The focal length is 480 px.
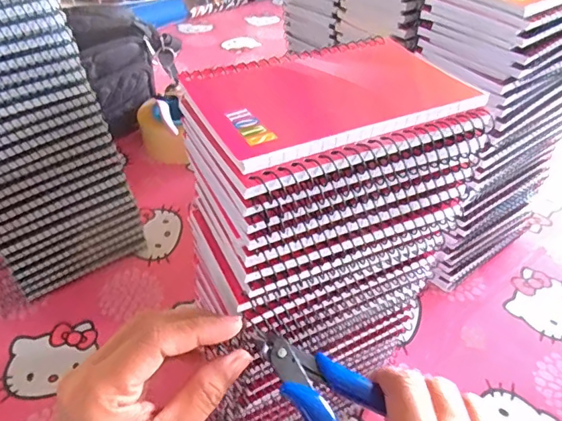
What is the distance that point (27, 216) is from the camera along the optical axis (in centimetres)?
42.9

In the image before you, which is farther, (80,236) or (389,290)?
(80,236)

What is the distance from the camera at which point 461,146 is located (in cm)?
23.2

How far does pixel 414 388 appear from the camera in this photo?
8.74 inches

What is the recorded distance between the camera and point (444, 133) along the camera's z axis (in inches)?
8.68

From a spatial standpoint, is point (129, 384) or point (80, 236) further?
point (80, 236)

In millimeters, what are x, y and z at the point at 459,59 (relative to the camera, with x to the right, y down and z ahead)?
(143, -120, 381)

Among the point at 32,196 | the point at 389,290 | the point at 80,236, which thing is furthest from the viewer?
the point at 80,236

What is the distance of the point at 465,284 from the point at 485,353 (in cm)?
8.1

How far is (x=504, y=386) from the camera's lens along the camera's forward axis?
1.380 feet

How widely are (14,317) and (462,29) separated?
475 mm

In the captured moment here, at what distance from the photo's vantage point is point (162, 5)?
100.6 cm

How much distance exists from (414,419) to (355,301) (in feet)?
0.307

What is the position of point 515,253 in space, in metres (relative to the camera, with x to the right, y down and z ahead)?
(0.264, 0.048, 0.538)

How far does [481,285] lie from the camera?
50.4cm

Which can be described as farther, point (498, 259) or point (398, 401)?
point (498, 259)

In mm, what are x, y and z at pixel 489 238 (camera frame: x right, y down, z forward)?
(219, 29, 500)

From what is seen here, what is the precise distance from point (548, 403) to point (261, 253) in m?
0.338

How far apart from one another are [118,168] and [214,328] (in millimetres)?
287

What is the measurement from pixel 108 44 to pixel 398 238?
1.660 feet

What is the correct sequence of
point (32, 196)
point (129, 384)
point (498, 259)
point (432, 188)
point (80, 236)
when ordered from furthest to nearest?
1. point (498, 259)
2. point (80, 236)
3. point (32, 196)
4. point (432, 188)
5. point (129, 384)

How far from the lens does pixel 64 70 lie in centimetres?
38.5

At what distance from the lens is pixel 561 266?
526 mm
